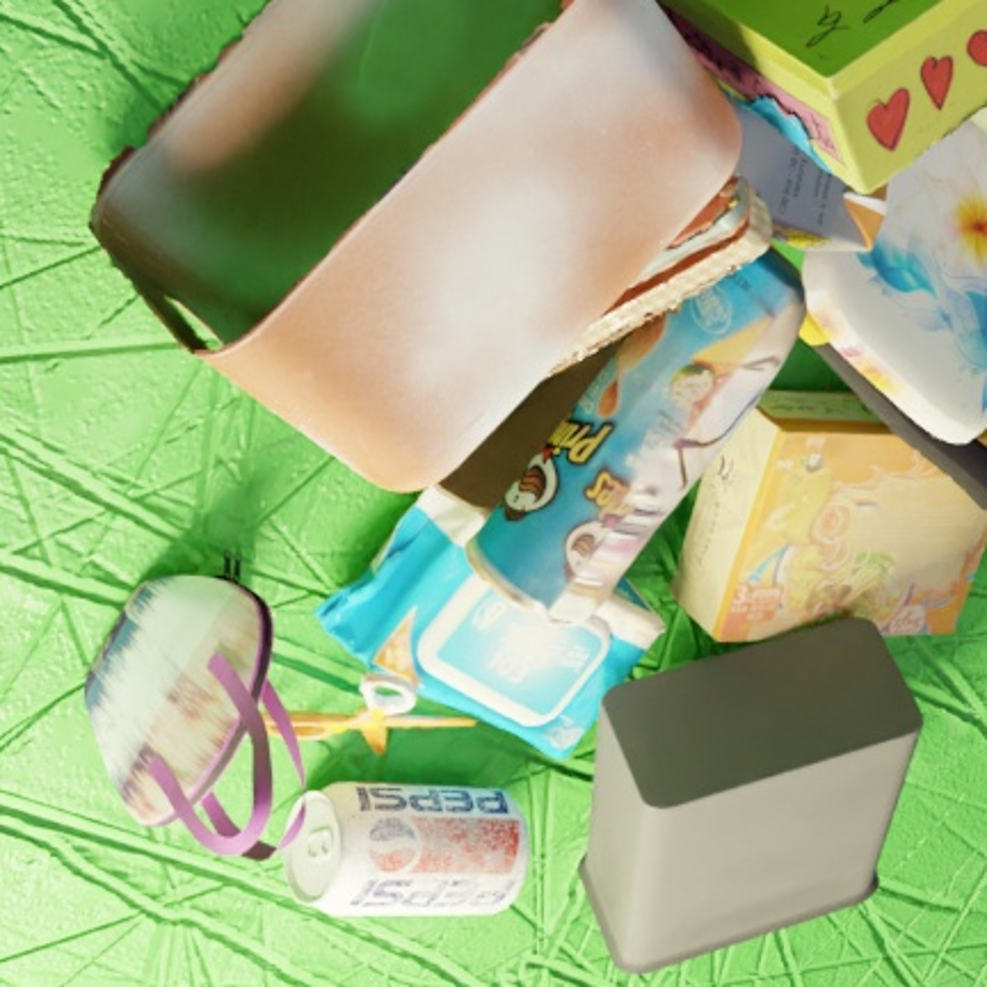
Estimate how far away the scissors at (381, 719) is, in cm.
120.5
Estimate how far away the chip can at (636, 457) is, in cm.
111.1
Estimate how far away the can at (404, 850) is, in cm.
127.1
